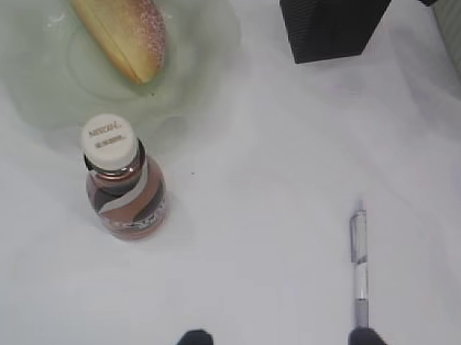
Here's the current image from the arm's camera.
When the white cap and the plate seen at (32,41) are compared by distance to the camera, the closer is the white cap.
Edge to edge, the white cap spans 3 cm.
Along the camera's viewing axis, the pen holder is 48 cm out.
